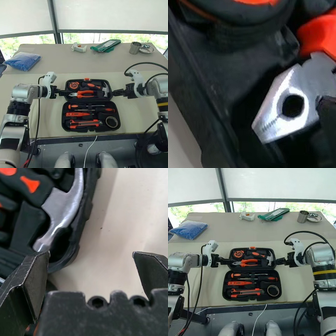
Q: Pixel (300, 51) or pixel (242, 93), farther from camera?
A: Pixel (300, 51).
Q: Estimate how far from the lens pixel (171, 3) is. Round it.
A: About 11 cm.
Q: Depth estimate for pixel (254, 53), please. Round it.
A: About 13 cm.
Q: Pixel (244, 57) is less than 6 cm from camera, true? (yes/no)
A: No.
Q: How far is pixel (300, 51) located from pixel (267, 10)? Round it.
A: About 3 cm.
